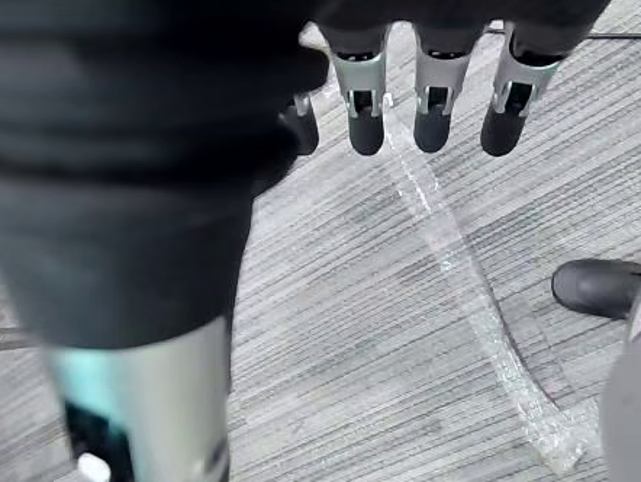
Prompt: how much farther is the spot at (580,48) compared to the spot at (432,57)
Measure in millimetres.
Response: Estimated 380 mm.

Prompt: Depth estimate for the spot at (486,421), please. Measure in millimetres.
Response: Close to 537 mm.

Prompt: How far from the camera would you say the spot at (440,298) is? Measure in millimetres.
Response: The camera is 574 mm from the spot at (440,298).

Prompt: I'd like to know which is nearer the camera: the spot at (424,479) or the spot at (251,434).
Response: The closer one is the spot at (424,479).

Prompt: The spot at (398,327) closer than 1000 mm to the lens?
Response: yes

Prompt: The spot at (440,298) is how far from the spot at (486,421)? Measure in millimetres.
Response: Somewhere around 163 mm.

